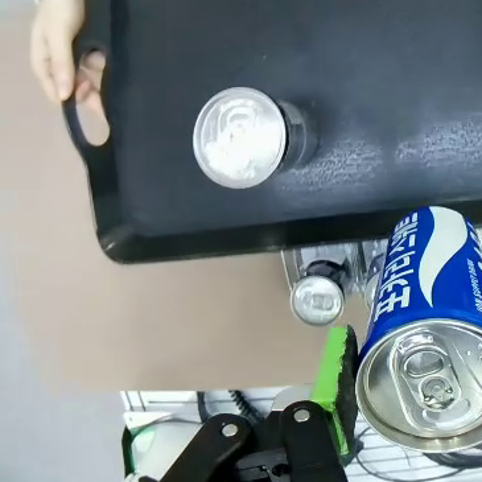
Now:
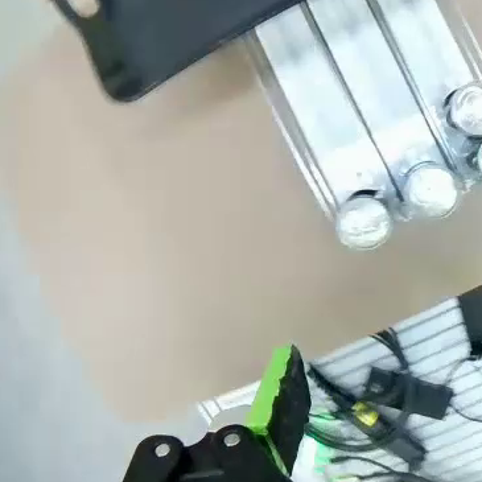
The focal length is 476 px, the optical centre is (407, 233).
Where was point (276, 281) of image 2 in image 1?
[220, 307]
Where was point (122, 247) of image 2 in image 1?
[80, 222]
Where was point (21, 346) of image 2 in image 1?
out of view
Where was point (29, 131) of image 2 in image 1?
[22, 71]
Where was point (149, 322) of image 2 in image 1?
[89, 302]
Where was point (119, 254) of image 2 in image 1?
[76, 227]
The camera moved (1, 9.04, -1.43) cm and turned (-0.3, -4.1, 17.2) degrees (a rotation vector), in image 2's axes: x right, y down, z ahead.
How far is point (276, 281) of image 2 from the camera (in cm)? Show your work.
Same point in image 1: (220, 307)
Lens distortion: too large to triangulate
Depth: about 60.7 cm
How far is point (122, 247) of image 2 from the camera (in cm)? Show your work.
Same point in image 1: (80, 222)
Lens distortion: too large to triangulate
Depth: about 59.4 cm
